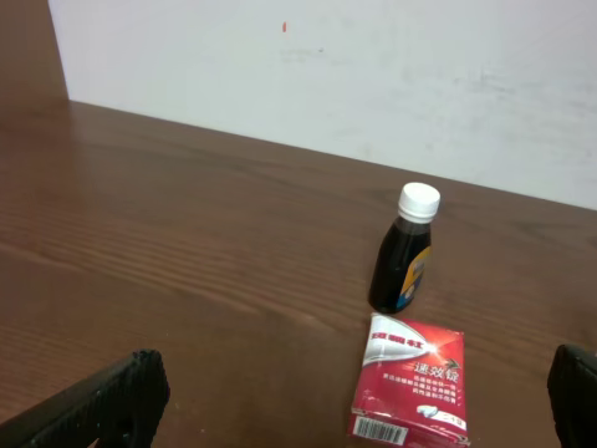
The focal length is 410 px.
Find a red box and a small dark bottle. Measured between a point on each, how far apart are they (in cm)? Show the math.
Red box: at (408, 408), depth ≈ 23.6 cm
Small dark bottle: at (404, 249), depth ≈ 32.0 cm
Difference across the image ≈ 8.9 cm
Depth difference = 32.0 − 23.6 = 8.4 cm
Distance = √(difference across the image² + depth difference²) = √(8.9² + 8.4²) = 12.2 cm
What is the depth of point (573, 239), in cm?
51.3
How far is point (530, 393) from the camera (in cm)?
30.2
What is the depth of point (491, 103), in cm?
53.4
